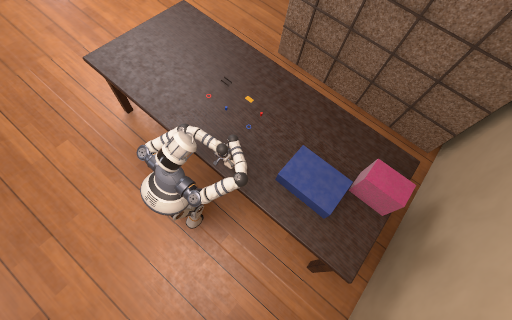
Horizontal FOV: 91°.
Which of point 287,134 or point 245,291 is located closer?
point 287,134

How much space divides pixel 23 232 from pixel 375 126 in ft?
12.680

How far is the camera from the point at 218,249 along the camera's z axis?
2394 mm

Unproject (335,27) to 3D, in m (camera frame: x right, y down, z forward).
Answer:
(0.867, -1.446, 2.773)

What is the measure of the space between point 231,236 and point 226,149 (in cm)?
127.1

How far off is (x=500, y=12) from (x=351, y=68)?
4.193 feet

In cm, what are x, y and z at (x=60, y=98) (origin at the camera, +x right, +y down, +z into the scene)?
(-223.4, -70.3, 290.4)

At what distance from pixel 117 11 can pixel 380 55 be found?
354.0cm

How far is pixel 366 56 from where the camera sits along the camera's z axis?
277.0 cm

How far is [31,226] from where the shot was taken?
90.94 inches

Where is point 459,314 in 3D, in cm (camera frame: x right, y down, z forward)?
(106.5, 80.8, 133.0)

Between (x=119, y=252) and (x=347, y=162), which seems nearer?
(x=347, y=162)

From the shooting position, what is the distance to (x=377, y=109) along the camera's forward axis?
3.146 m

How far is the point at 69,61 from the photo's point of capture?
3138mm

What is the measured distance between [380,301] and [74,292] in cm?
251.6

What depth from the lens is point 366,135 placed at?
2.174m

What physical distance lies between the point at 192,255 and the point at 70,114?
208.6cm

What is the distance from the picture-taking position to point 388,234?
2.628 meters

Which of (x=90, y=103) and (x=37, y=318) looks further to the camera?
(x=90, y=103)

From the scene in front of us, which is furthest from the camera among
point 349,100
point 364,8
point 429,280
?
point 349,100

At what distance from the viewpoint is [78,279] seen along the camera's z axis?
217.4 centimetres

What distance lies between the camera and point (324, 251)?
5.663ft

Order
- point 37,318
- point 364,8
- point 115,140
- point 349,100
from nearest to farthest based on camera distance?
point 37,318, point 364,8, point 115,140, point 349,100
